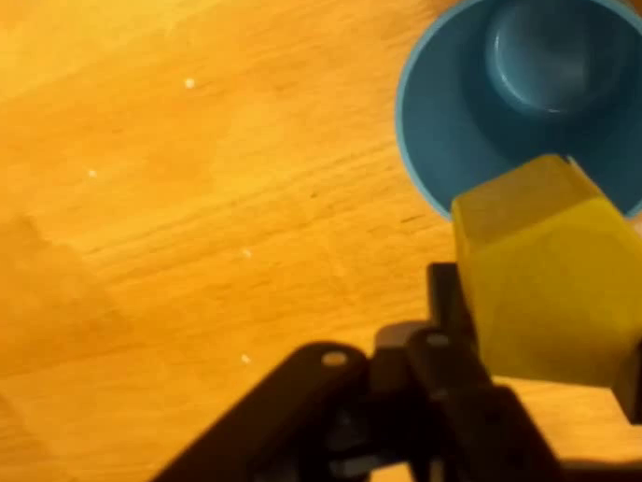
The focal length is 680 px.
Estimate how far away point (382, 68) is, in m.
0.276
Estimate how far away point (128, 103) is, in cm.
31.9
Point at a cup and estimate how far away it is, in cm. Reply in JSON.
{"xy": [537, 72], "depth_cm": 25.9}
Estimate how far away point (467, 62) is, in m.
0.241
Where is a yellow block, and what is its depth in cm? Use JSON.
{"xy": [565, 282], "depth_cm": 13.7}
